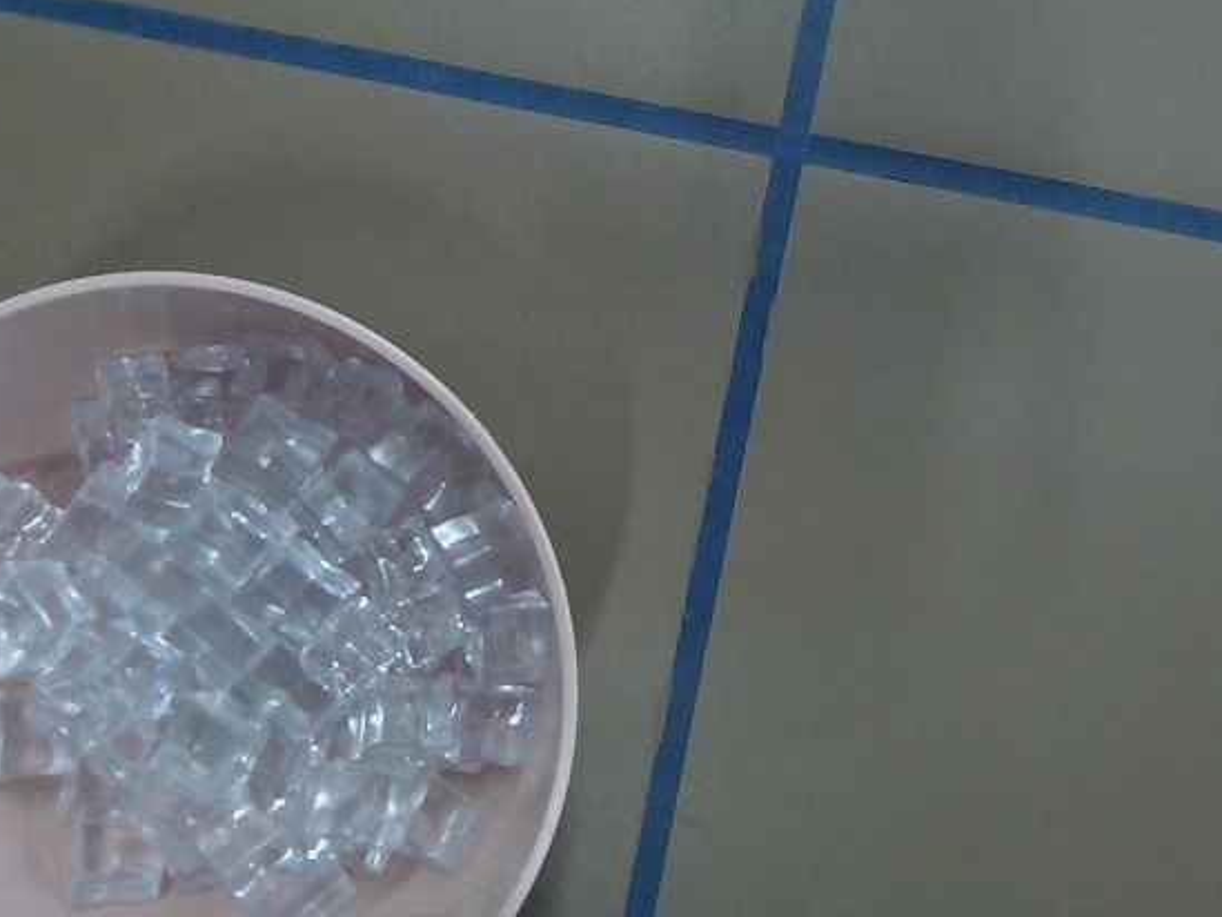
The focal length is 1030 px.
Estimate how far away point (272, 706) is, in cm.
28.4
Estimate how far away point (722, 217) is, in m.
0.34
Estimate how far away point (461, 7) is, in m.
0.34
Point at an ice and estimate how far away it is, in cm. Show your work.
Pixel: (12, 748)
Endpoints: (22, 693), (22, 777)
Size in the image = 777 - 693 = 84 px
Real size ~ 2.4 cm
Distance = focal length * real size / size in the image = 1030 * 2.4 / 84 = 29.4 cm
